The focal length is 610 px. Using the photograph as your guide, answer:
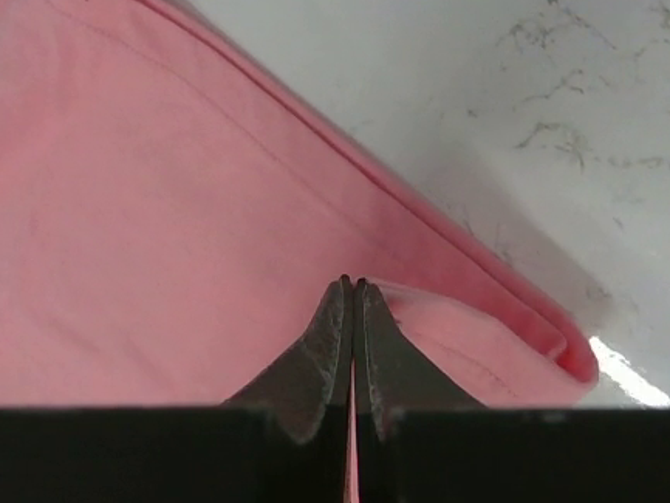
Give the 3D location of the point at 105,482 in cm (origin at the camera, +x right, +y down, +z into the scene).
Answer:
(-1.2, 1.2, 3.3)

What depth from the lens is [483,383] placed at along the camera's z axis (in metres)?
0.206

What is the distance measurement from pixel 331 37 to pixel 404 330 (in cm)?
10.2

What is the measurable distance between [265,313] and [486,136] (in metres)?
0.117

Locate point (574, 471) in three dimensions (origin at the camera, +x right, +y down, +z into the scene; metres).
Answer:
(0.013, 0.012, 0.032)

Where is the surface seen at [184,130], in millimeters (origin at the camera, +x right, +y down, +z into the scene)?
(-58, -47, 235)

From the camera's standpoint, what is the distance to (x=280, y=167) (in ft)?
0.720

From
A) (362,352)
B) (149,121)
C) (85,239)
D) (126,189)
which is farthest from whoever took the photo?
(85,239)

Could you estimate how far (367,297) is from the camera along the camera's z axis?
13.3 cm

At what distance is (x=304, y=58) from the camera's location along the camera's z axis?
0.656 feet

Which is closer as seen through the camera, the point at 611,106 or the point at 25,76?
the point at 611,106

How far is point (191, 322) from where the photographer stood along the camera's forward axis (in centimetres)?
27.2

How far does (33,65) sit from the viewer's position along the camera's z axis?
248 mm

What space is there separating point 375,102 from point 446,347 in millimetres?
86

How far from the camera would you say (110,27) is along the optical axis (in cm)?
22.5

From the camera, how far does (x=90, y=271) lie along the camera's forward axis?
0.294 meters

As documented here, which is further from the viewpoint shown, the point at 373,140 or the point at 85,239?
the point at 85,239

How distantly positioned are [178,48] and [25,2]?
0.066 m

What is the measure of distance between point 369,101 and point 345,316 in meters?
0.097

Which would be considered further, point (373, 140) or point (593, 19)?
point (373, 140)

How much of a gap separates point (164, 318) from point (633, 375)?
0.637ft

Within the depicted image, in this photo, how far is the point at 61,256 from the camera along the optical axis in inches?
11.80

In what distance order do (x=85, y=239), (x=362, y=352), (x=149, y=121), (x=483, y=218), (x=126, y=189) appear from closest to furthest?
1. (x=362, y=352)
2. (x=483, y=218)
3. (x=149, y=121)
4. (x=126, y=189)
5. (x=85, y=239)
